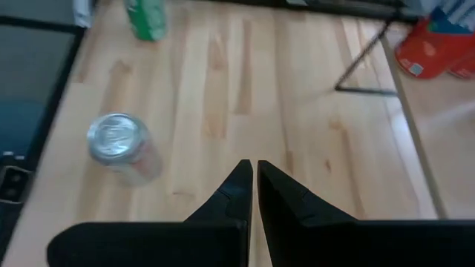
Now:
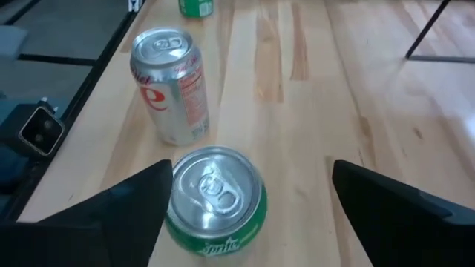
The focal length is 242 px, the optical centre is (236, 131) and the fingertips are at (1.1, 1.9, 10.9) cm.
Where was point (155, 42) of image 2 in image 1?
[108, 131]
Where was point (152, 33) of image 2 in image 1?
[103, 119]
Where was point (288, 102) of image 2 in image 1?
[230, 138]
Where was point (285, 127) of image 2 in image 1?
[226, 163]
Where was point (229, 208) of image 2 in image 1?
out of view
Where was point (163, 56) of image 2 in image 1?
[116, 147]
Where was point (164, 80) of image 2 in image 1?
[118, 164]
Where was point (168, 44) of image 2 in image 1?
[119, 133]
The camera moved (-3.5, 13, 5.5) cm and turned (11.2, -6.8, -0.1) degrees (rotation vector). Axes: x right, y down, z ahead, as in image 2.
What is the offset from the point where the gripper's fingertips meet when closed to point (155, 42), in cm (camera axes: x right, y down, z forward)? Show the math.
Match in image 1: (108, 131)
Lens distortion: small
With the camera's turn undone = (108, 131) rotated by (-11.2, 6.8, 0.1) degrees = (141, 177)
Shift in y = 177 - 42 = 135 px
Pixels from centre = 177 - 131 = 46 px
Depth = (focal length * move down - pixels from centre * move ahead) / shift = (242 * 13 - 46 * 5.5) / 135 = (3146 - 253) / 135 = 2893 / 135 = 21.4 cm
Right of the camera = (x - centre x) * depth / focal length = (155 - 236) * 21.4 / 242 = -7.2 cm
Down from the camera = (y - centre y) * depth / focal length = (42 - 131) * 21.4 / 242 = -7.9 cm
From the fingertips = (right, down, depth) - fingertips = (-7.2, -7.9, 21.4) - (1.1, 1.9, 10.9) = (-8.3, -9.8, 10.5) cm
Between the fingers? no
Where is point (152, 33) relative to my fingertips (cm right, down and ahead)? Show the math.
Match in image 1: (103, 119)
Lens distortion: small
With the camera's turn undone = (103, 119) rotated by (-11.2, 6.8, 0.1) degrees = (137, 166)
Shift in y = 166 - 33 = 133 px
Pixels from centre = 166 - 131 = 35 px
Depth = (focal length * move down - pixels from centre * move ahead) / shift = (242 * 13 - 35 * 5.5) / 133 = (3146 - 192.5) / 133 = 2953.5 / 133 = 22.2 cm
Right of the camera = (x - centre x) * depth / focal length = (152 - 236) * 22.2 / 242 = -7.7 cm
Down from the camera = (y - centre y) * depth / focal length = (33 - 131) * 22.2 / 242 = -9.0 cm
From the fingertips = (right, down, depth) - fingertips = (-7.7, -9.0, 22.2) - (1.1, 1.9, 10.9) = (-8.8, -10.9, 11.3) cm
Between the fingers? no
